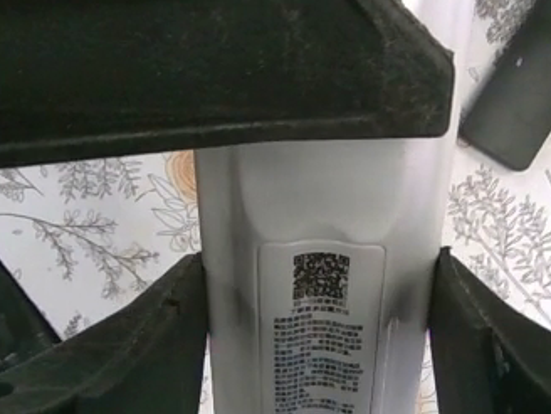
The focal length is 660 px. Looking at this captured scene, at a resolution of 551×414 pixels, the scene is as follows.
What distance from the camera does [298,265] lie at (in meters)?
0.12

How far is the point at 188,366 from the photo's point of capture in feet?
0.34

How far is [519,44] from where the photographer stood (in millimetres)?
305

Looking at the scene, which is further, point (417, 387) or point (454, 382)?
point (417, 387)

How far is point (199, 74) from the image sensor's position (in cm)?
9.6

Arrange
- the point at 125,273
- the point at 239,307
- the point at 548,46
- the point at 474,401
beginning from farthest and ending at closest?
the point at 125,273
the point at 548,46
the point at 239,307
the point at 474,401

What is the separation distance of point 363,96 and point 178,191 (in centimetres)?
24.6

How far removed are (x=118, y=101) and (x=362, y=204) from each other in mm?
46

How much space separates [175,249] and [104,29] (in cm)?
25.1

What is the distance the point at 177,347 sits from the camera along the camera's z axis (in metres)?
0.10

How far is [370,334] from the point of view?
0.437 ft

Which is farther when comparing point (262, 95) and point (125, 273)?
point (125, 273)

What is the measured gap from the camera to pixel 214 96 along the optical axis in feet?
0.32

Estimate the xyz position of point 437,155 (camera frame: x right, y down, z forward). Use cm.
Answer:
(2.9, -0.9, 11.6)

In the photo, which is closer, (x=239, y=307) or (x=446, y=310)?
(x=446, y=310)

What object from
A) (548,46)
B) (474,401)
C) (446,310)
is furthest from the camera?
(548,46)

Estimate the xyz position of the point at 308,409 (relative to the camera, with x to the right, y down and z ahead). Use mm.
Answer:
(7, 44, 145)

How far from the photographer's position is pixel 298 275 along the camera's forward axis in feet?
0.41

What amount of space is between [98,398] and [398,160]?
6.4cm

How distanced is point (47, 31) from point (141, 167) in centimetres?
24.7

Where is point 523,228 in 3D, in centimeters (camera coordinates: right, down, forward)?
(12.4, 1.1, 32.2)

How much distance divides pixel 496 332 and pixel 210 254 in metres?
0.06

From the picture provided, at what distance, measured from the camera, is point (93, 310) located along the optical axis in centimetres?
34.3
